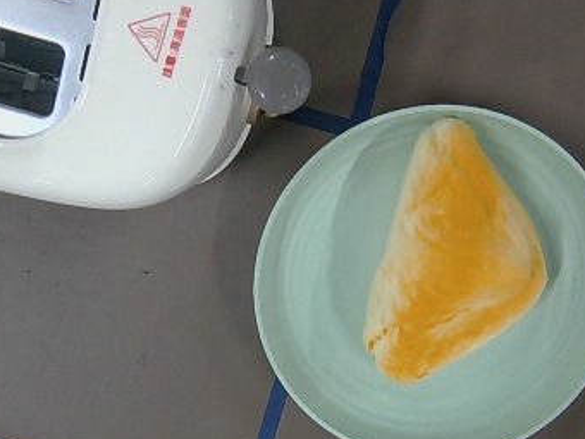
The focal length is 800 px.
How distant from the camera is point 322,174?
433mm

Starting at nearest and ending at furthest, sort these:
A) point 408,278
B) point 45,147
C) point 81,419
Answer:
1. point 45,147
2. point 408,278
3. point 81,419

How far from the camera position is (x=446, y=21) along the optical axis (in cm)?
43.3

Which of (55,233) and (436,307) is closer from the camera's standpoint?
(436,307)

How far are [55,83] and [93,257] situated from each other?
0.445 ft

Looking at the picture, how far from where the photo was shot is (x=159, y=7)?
281mm

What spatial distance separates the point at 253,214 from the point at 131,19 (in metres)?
0.184

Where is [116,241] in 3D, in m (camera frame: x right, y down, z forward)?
(-0.100, 0.013, 0.453)

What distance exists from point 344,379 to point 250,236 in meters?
0.099

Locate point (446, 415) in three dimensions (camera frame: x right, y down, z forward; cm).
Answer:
(8.9, 11.4, 45.6)

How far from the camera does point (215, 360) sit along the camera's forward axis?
1.515ft

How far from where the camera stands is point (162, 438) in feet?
1.536

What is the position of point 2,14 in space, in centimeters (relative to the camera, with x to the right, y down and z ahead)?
(-10.3, -7.3, 28.7)

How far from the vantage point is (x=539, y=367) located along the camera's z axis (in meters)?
0.449

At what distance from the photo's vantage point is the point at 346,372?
0.455 meters

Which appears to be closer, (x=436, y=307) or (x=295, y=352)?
(x=436, y=307)

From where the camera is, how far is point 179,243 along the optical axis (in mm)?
452

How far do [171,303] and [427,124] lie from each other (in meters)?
0.176

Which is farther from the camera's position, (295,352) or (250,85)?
(295,352)

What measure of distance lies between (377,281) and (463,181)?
70 mm

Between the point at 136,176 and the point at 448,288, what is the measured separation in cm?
18.5

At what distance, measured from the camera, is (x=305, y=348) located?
44.9cm

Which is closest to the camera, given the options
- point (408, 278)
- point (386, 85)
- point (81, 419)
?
point (408, 278)
